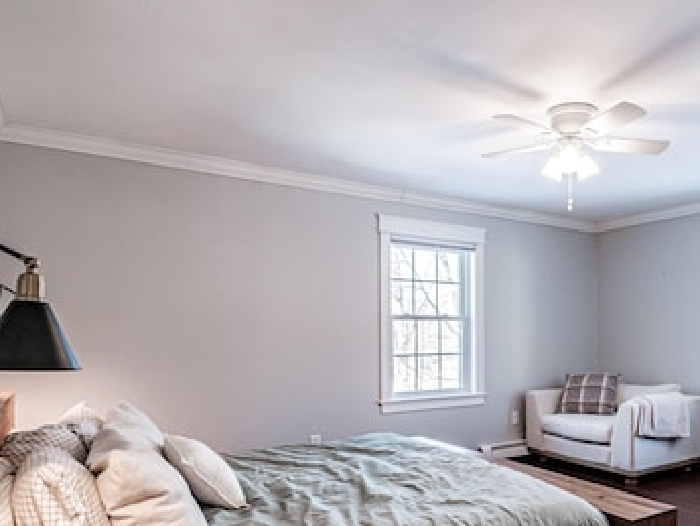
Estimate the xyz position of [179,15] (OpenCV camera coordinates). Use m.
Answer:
(-0.63, -0.94, 2.57)

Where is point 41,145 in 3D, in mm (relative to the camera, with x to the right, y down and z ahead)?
(-1815, -686, 4125)

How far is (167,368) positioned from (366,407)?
61.2 inches

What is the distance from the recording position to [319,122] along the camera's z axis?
12.0ft

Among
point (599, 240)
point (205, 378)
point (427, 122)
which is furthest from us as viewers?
point (599, 240)

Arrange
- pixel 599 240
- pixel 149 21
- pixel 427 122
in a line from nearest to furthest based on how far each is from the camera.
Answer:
pixel 149 21, pixel 427 122, pixel 599 240

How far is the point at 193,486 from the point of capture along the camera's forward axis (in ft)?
7.80

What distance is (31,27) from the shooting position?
2.78 metres

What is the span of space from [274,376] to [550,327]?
2992 millimetres

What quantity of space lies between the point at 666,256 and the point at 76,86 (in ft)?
16.3

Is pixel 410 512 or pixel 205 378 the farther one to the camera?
pixel 205 378

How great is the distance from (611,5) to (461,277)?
362cm

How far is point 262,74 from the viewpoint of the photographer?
3.05 meters

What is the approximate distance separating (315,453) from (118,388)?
150 centimetres

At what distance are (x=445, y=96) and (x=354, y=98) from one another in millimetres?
479

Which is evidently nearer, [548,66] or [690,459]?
[548,66]

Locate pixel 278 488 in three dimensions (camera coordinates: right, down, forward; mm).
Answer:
(-305, 1005, 2658)

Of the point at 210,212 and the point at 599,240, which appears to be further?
the point at 599,240

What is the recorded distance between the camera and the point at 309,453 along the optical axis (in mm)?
3350

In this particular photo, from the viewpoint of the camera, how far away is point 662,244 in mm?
5503

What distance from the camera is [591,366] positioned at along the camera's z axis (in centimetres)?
618

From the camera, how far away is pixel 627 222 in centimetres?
589

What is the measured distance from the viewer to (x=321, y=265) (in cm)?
486
